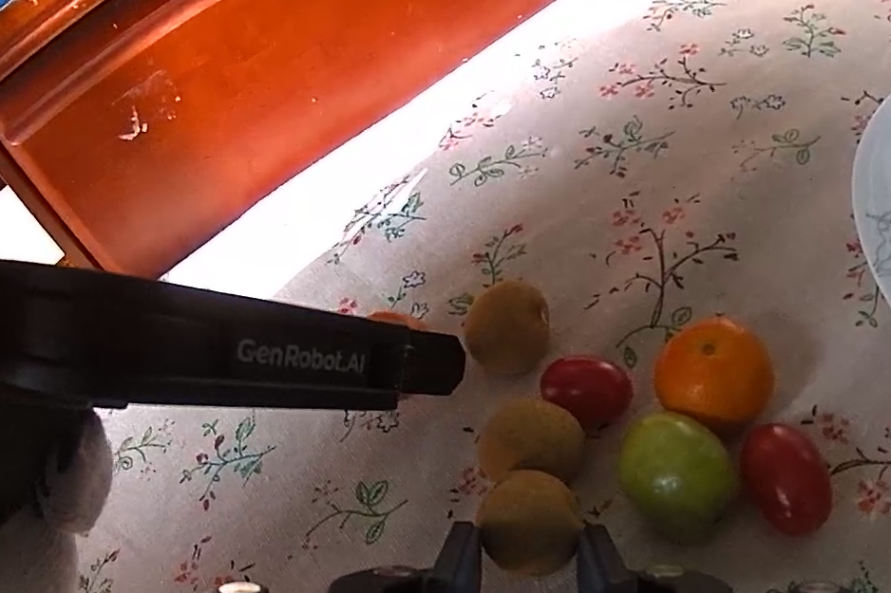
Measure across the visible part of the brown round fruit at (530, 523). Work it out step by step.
Real span: about 2.2 cm
Edges: (512, 471), (548, 573)
Apparent span = sqrt((548 - 512)^2 + (573 - 471)^2) = 108 px
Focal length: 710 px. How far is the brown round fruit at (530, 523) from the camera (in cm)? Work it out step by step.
Depth = focal length * real span / apparent span = 710 * 2.2 / 108 = 14.5 cm
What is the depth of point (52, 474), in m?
0.125
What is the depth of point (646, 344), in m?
0.220
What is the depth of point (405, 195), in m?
0.314
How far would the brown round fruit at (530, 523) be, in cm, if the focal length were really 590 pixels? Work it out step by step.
Depth = focal length * real span / apparent span = 590 * 2.2 / 108 = 12.0 cm
